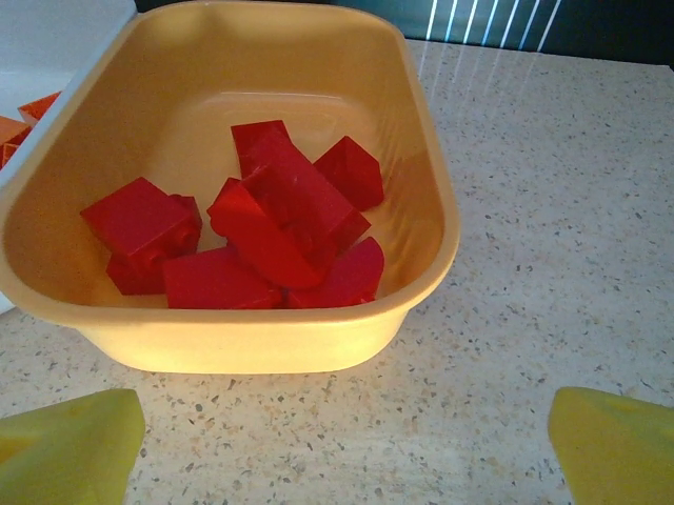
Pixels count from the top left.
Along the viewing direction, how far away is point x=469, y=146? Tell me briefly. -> The depth of point x=469, y=146 is 293 millimeters.
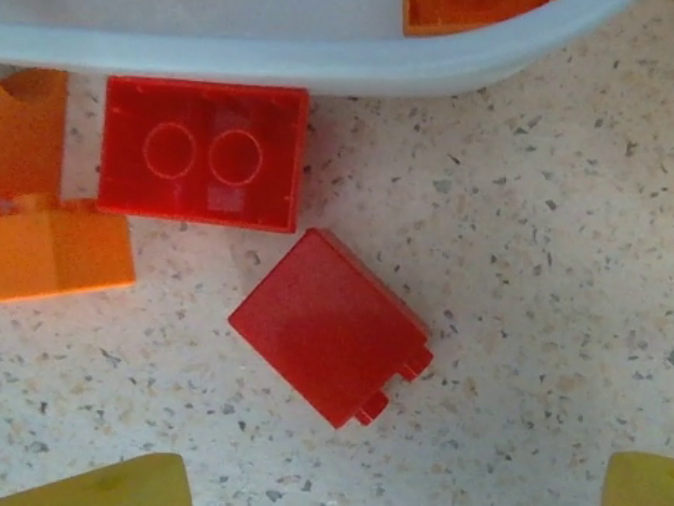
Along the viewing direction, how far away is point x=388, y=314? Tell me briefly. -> The depth of point x=388, y=314 is 134 millimeters.
